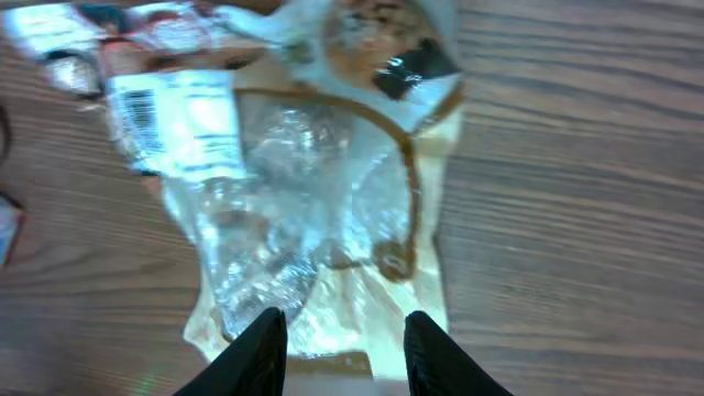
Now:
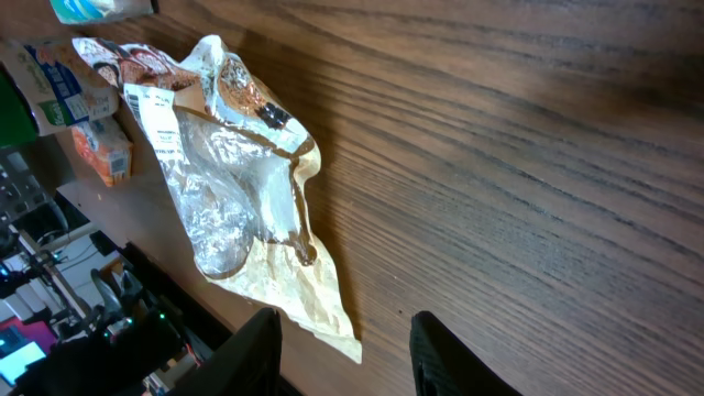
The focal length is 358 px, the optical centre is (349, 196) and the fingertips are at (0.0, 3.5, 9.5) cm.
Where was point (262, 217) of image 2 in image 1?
[337, 234]
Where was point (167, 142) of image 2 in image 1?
[208, 151]
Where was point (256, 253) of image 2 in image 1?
[323, 288]
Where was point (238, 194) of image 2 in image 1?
[309, 208]
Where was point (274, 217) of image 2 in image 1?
[354, 230]
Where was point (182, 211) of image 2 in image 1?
[208, 256]
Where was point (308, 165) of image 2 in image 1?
[435, 142]
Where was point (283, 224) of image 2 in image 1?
[367, 237]
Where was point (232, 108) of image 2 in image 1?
[340, 77]
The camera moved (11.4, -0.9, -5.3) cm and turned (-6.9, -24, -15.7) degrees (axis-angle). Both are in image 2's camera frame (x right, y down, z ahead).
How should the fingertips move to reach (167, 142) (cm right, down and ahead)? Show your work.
Match in image 1: (208, 151)
Lens distortion: small
Without the rotation = (208, 151) rotated by (6.9, 24, 15.7) degrees = (384, 95)
Disparity in x = 384 - 167 = 217 px
Pixels from centre = 384 - 349 = 35 px
Depth = (focal length · move right - pixels from centre · move ahead) / disparity = (358 · 11.4 - 35 · (-5.3)) / 217 = (4081.2 - (-185.5)) / 217 = 4266.7 / 217 = 19.7 cm
Right of the camera = (x - centre x) · depth / focal length = (167 - 349) · 19.7 / 358 = -10.0 cm
Down from the camera = (y - centre y) · depth / focal length = (142 - 196) · 19.7 / 358 = -3.0 cm
From the fingertips = (right, down, depth) - fingertips = (-10.0, -3.0, 19.7) - (0.0, 3.5, 9.5) = (-10.0, -6.5, 10.2) cm
Is that point where the fingertips would close? no
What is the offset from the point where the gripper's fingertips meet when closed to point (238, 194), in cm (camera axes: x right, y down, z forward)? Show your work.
Match in image 1: (309, 208)
Lens distortion: small
Without the rotation = (309, 208) rotated by (6.9, 24, 15.7) degrees = (465, 174)
Disparity in x = 465 - 238 = 227 px
Pixels from centre = 465 - 349 = 116 px
Depth = (focal length · move right - pixels from centre · move ahead) / disparity = (358 · 11.4 - 116 · (-5.3)) / 227 = (4081.2 - (-614.8)) / 227 = 4696 / 227 = 20.7 cm
Right of the camera = (x - centre x) · depth / focal length = (238 - 349) · 20.7 / 358 = -6.4 cm
Down from the camera = (y - centre y) · depth / focal length = (194 - 196) · 20.7 / 358 = -0.1 cm
From the fingertips = (right, down, depth) - fingertips = (-6.4, -0.1, 20.7) - (0.0, 3.5, 9.5) = (-6.4, -3.6, 11.2) cm
Is that point where the fingertips would close? no
